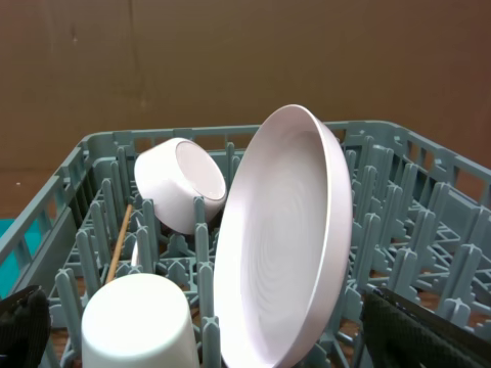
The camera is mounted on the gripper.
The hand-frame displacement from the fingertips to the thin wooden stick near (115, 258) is 4.0 in left, 6.2 in down and 8.9 in forward.
